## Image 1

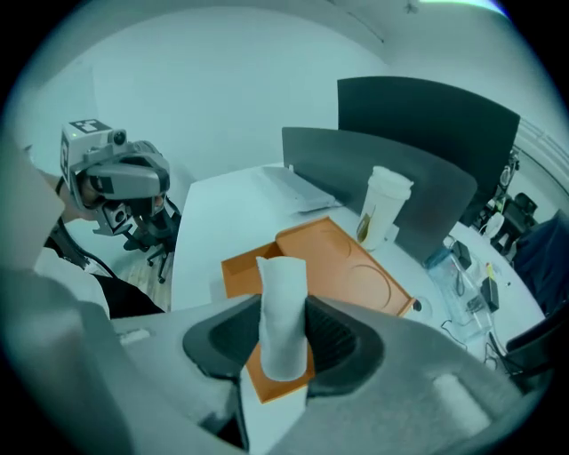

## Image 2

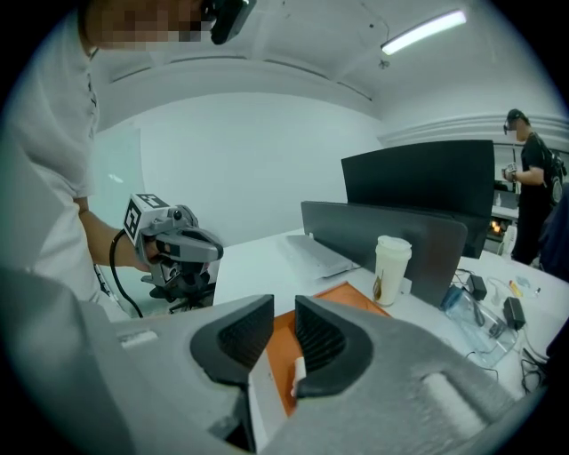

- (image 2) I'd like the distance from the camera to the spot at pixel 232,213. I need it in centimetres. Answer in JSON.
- {"value_cm": 157.6}
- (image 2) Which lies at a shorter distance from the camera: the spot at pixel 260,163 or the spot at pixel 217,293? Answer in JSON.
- {"value": "spot at pixel 217,293"}
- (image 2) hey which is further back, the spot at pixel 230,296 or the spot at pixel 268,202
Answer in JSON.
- {"value": "spot at pixel 268,202"}
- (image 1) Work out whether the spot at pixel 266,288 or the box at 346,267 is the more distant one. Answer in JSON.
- {"value": "box at 346,267"}
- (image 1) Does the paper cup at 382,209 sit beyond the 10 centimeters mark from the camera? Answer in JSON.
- {"value": true}
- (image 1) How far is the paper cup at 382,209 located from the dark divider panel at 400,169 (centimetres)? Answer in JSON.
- {"value_cm": 14.2}
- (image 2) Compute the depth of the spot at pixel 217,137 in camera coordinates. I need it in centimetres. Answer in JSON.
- {"value_cm": 135.7}
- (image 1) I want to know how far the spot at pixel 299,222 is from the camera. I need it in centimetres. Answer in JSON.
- {"value_cm": 42.8}
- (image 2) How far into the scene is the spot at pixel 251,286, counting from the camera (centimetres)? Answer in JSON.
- {"value_cm": 50.6}
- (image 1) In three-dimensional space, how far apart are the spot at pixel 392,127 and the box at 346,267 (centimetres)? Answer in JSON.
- {"value_cm": 48.7}
